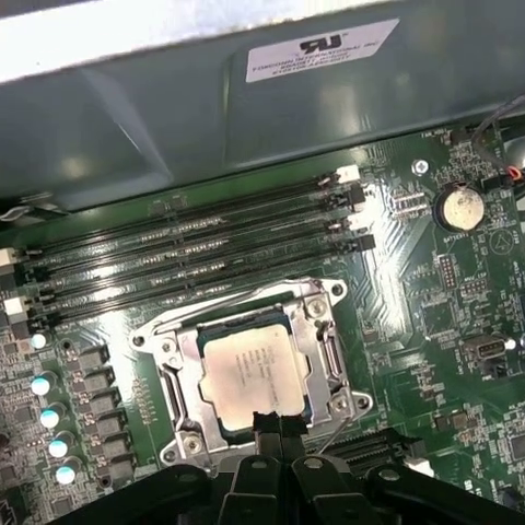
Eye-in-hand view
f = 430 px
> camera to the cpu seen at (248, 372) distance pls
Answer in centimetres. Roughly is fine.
The cpu seen at (248, 372) sits about 20 cm away.
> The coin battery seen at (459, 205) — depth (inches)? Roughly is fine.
8 in or so.
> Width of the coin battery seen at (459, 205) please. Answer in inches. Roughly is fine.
Something like 1 in.
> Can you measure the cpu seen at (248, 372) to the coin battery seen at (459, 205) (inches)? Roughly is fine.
Looks like 5 in.
